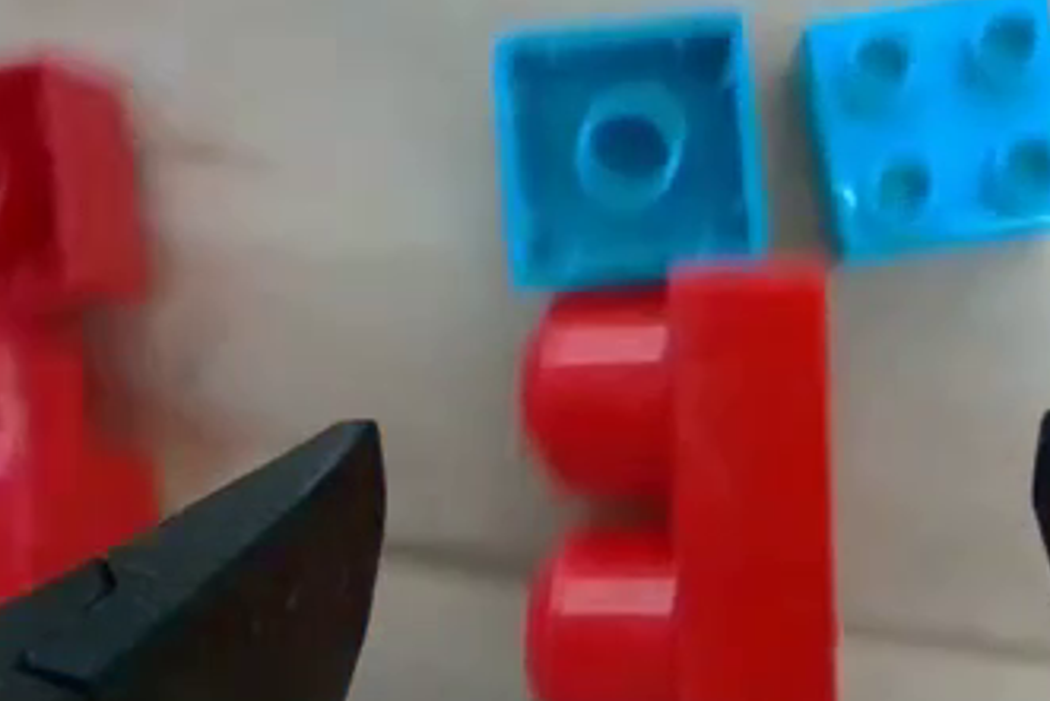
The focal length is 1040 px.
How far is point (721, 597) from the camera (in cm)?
11.9
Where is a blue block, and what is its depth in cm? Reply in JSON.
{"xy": [623, 96], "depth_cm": 13.3}
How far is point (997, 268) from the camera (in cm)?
15.0
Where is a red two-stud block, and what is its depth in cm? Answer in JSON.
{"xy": [674, 379], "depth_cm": 12.1}
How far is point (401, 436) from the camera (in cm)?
15.3
